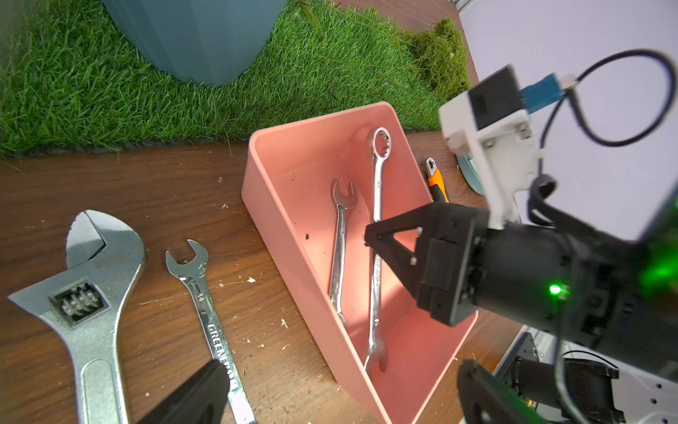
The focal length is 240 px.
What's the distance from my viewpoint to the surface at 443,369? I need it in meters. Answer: Roughly 0.22 m.
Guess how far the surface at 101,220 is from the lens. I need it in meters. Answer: Roughly 0.16 m.
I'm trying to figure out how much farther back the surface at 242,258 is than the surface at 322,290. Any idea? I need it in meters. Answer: Roughly 0.06 m.
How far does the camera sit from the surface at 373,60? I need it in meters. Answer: Roughly 0.34 m.
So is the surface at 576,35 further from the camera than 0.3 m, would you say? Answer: Yes.
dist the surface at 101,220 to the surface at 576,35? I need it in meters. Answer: Roughly 0.83 m.
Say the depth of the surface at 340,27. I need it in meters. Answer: Roughly 0.31 m.
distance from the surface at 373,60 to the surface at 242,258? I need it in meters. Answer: Roughly 0.31 m.
